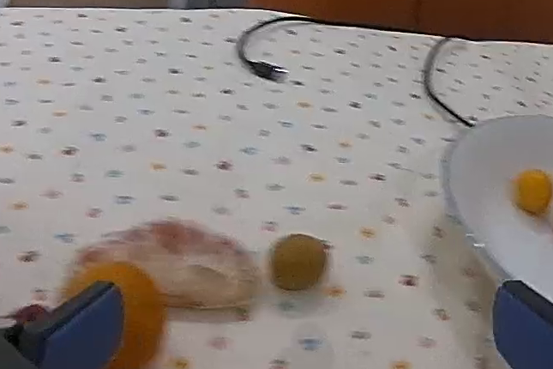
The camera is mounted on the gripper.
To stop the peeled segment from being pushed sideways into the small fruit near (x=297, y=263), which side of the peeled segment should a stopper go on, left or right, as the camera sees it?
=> right
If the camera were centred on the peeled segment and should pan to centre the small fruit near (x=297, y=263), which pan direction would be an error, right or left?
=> left
